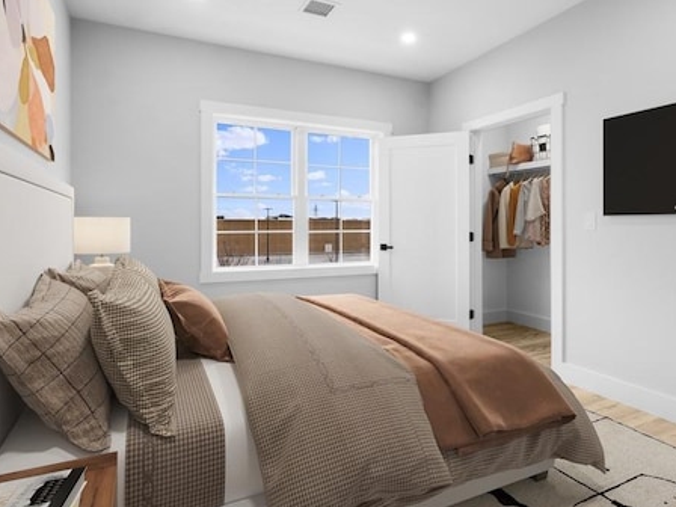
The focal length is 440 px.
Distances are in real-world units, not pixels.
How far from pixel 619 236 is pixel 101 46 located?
13.0 ft

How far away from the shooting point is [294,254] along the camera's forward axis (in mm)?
4289

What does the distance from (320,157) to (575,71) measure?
7.58 ft

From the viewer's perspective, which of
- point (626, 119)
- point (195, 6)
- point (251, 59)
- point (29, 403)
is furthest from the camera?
point (251, 59)

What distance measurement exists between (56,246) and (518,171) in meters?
4.33

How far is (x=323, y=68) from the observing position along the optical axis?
4.23 m

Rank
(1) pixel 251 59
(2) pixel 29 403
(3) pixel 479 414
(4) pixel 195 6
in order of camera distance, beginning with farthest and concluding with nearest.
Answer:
(1) pixel 251 59 → (4) pixel 195 6 → (3) pixel 479 414 → (2) pixel 29 403

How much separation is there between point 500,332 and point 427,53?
9.74 feet

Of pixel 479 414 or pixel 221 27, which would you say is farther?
pixel 221 27

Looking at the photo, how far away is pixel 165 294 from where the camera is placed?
1.96m

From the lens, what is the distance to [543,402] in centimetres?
163

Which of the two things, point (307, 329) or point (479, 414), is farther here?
point (307, 329)

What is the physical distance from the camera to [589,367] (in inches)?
119

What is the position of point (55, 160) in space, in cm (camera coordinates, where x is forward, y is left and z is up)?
(272, 168, 56)

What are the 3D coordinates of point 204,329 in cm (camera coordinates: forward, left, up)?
(183, 54, -31)

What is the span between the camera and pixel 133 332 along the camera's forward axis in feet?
4.20

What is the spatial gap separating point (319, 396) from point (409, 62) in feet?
12.0

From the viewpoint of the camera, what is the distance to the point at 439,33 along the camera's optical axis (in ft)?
11.7

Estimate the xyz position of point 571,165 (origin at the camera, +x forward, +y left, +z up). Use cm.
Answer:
(310, -168, 64)

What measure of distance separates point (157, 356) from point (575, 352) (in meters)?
2.92

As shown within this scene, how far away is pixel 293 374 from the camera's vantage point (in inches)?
57.4

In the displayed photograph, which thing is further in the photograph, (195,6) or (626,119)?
(195,6)

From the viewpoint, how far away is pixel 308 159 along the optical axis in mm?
4326
